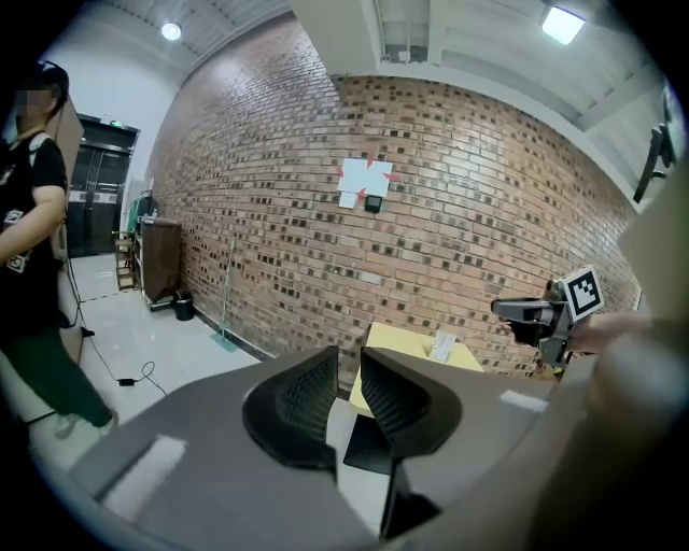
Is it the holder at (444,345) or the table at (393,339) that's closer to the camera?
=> the holder
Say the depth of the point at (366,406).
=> roughly 15.1 inches
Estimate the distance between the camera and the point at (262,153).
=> roughly 40.2 inches
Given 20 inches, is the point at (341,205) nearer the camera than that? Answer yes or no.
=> no
